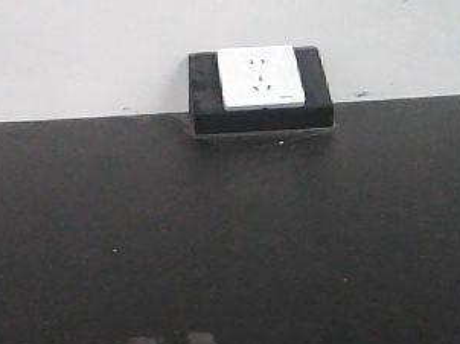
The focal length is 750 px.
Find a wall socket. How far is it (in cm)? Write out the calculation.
Pixel: (258, 75)
Endpoints: (219, 79), (298, 76)
Size in the image = sqrt((298 - 219)**2 + (79 - 76)**2) = 79 px
Physical size ~ 8.5 cm
Distance from the camera = focal length * physical size / size in the image = 750 * 8.5 / 79 = 80.7 cm
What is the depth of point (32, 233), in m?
0.57
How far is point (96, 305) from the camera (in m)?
0.47
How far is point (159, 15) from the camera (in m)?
0.83
